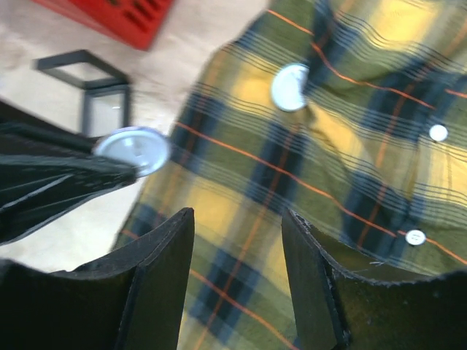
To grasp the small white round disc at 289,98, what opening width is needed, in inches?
1.1in
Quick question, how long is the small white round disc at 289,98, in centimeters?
4.0cm
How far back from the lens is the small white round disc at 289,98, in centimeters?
26.2cm
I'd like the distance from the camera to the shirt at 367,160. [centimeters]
22.9cm
